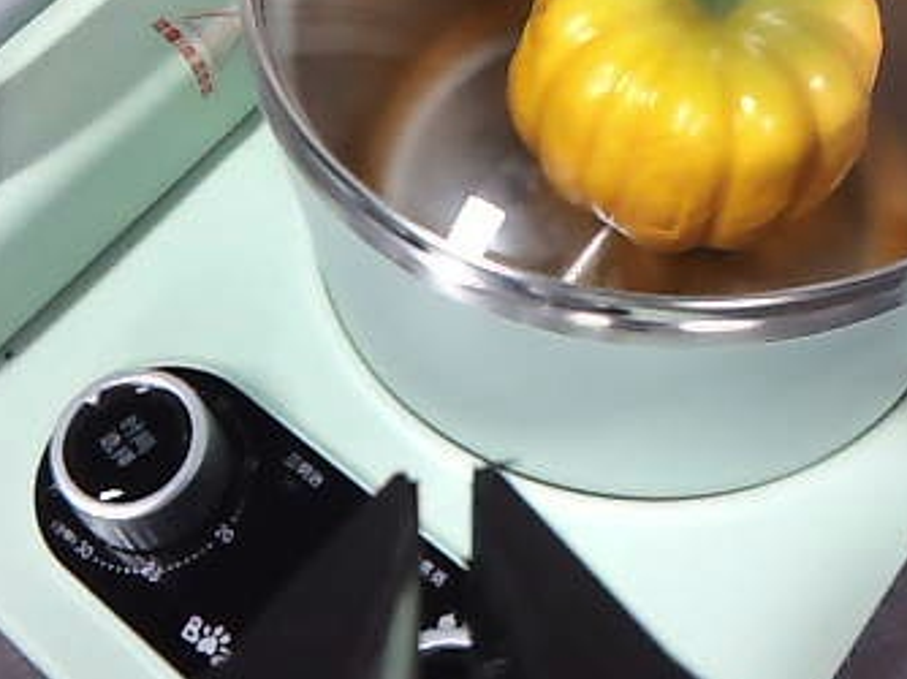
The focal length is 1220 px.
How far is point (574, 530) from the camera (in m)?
0.257
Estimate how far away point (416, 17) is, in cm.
28.7
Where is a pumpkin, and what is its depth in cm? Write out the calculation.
Pixel: (693, 112)
Edge pixels: (508, 101), (869, 89)
Size in pixels = sqrt((869 - 508)^2 + (101 - 89)^2) = 361 px
True size: about 7.8 cm
Distance = focal length * true size / size in pixels = 1220 * 7.8 / 361 = 26.4 cm
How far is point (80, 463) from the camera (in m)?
0.250
